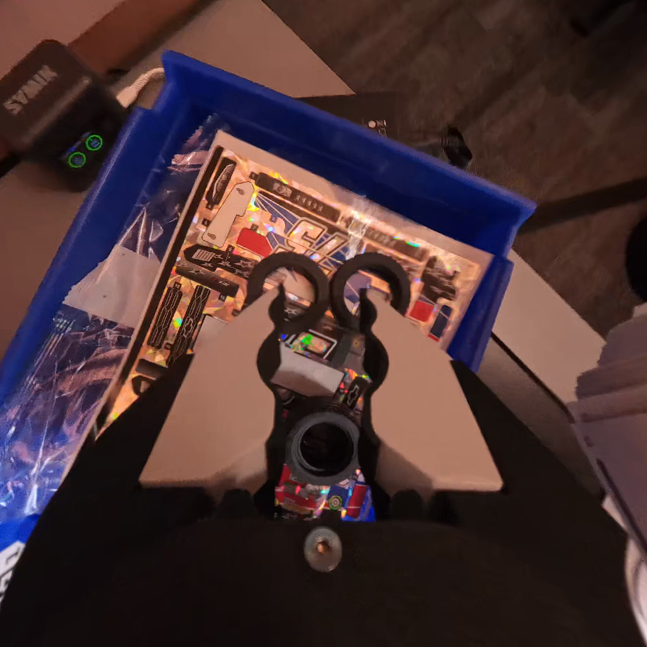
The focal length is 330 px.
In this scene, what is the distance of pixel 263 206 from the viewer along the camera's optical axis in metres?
0.170

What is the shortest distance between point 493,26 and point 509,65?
5.77 inches

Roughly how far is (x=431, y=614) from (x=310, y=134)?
20.1 cm

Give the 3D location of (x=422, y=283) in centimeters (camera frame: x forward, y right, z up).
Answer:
(18.0, 5.5, 2.3)

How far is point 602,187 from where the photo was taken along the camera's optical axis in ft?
3.380

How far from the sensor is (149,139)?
0.180 metres

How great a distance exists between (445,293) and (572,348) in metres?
0.164

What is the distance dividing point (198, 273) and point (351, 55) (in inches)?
48.40

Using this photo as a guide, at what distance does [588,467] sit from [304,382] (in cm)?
24.7

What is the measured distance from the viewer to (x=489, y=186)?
0.168 metres

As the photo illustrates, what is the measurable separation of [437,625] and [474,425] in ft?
0.132

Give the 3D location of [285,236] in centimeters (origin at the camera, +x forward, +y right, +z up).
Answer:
(17.2, -2.0, 4.7)

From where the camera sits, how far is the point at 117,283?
0.180 metres

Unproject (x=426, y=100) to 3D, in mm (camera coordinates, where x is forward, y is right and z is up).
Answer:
(1042, 329, 720)

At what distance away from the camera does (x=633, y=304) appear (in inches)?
39.57

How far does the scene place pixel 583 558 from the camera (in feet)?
0.171

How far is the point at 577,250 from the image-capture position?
101.4cm

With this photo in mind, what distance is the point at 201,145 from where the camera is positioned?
192mm
